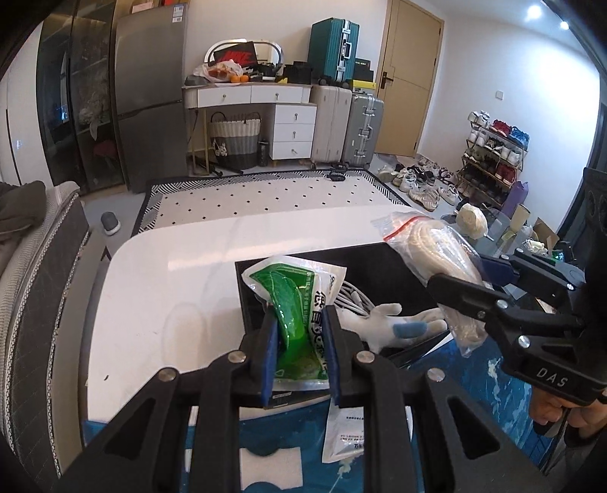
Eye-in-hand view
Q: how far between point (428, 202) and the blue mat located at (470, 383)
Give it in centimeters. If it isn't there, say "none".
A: ~179.7 cm
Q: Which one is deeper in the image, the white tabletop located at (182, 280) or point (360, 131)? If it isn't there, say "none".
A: point (360, 131)
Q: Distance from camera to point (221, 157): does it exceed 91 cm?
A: yes
